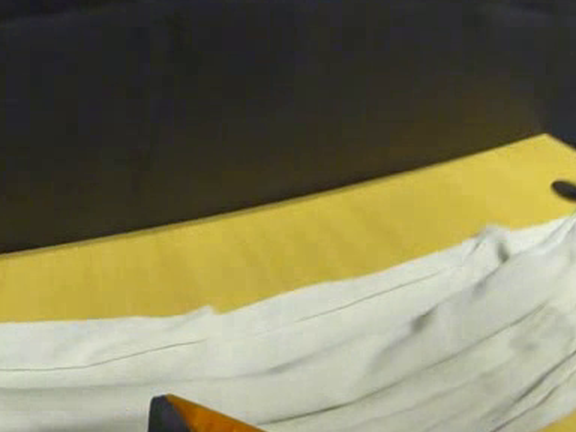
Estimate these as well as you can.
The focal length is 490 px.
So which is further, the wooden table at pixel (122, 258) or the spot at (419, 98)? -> spot at (419, 98)
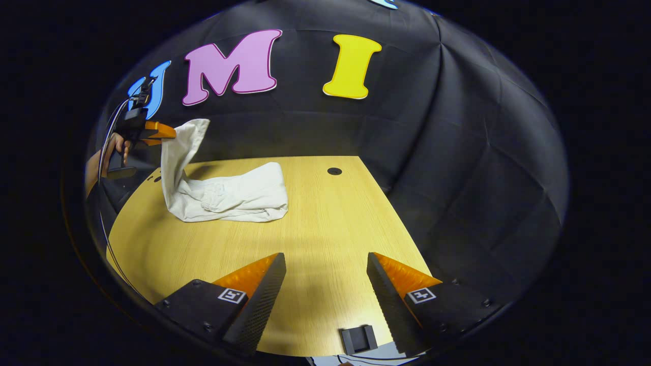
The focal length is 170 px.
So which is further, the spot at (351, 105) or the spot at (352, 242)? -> spot at (351, 105)
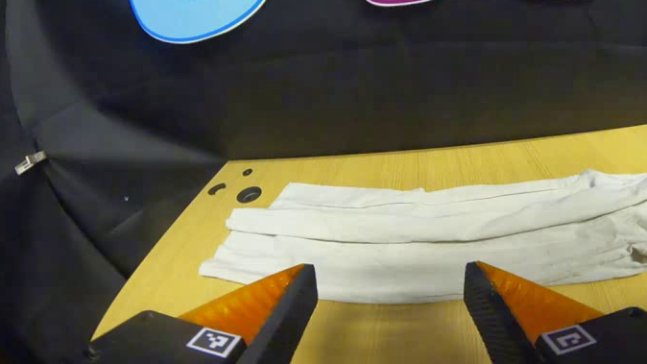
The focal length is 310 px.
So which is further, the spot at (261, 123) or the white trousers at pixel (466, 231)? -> spot at (261, 123)
